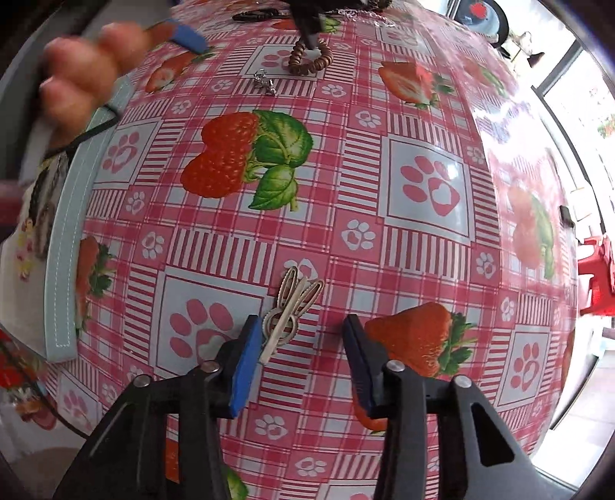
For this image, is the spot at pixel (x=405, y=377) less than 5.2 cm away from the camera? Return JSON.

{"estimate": false}

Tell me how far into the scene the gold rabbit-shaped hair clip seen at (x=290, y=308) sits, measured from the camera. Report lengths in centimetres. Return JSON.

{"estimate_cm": 12.7}

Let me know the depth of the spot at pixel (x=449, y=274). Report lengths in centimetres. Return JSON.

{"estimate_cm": 12.8}

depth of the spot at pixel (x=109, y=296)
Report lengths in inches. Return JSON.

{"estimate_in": 5.1}

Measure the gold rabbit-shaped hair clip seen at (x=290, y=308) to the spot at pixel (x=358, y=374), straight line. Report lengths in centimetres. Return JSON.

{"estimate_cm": 5.6}

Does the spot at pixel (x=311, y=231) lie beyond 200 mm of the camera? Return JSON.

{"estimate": false}

